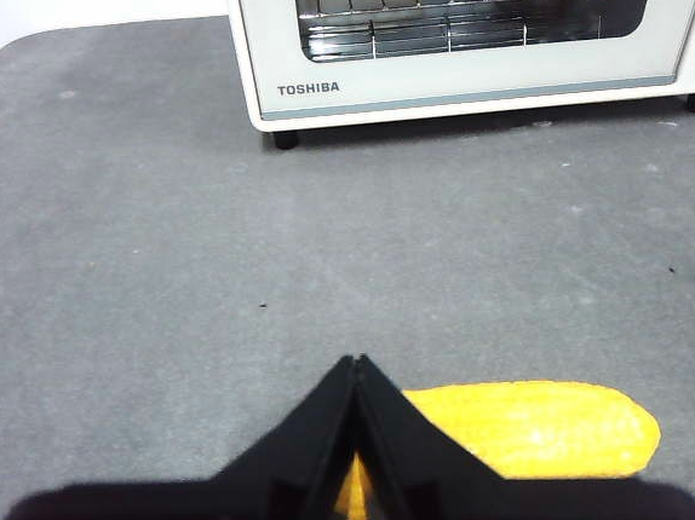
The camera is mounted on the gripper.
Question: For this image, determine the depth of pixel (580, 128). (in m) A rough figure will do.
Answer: The camera is 0.42 m from pixel (580, 128).

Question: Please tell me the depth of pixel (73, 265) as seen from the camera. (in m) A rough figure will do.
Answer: Roughly 0.34 m from the viewpoint.

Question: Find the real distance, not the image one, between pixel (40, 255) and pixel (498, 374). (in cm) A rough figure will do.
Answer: Around 28 cm.

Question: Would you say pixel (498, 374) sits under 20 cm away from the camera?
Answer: no

